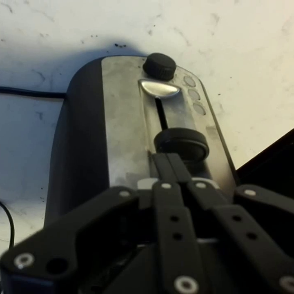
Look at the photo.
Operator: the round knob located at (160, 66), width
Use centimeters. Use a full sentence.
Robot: Edge to edge, the round knob located at (160, 66) spans 2.7 cm.
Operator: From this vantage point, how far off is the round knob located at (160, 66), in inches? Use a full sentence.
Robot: Seen from the camera, the round knob located at (160, 66) lies at a depth of 9.9 in.
